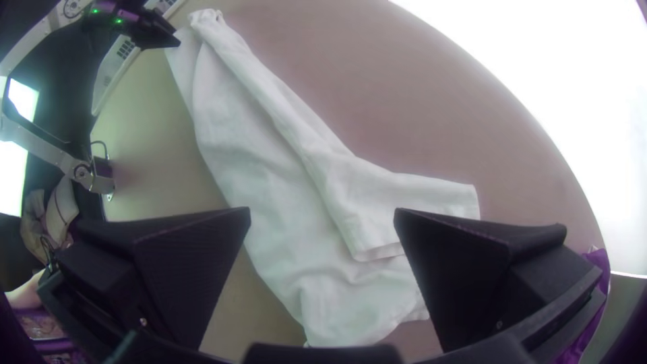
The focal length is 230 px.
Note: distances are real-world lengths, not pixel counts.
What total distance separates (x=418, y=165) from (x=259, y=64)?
25.5cm

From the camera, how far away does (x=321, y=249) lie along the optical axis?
0.223 m

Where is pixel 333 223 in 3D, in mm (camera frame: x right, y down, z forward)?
(9, 71, 230)

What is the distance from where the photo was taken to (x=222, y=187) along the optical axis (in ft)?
0.904

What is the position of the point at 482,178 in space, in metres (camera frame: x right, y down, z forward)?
(0.195, 0.030, 0.236)

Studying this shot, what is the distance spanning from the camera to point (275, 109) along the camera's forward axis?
258 millimetres

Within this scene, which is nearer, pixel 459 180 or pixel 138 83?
pixel 459 180

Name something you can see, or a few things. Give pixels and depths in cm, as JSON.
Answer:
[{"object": "shirt", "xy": [270, 183], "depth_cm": 25.0}]

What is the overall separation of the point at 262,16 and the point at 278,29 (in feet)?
0.195

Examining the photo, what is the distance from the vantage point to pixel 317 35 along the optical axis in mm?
323

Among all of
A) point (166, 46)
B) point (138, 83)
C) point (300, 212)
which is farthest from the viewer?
point (138, 83)

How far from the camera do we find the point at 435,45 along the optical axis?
0.282 meters

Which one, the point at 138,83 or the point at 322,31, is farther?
the point at 138,83

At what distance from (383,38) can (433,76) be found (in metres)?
0.093

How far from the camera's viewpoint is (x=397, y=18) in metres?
0.303

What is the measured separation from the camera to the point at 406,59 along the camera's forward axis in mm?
287

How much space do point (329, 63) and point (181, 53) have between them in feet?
0.954

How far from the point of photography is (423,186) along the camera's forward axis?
0.231 m
